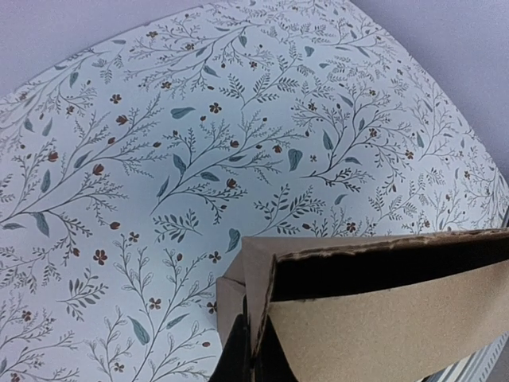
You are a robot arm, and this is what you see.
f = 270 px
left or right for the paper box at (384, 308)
Right.

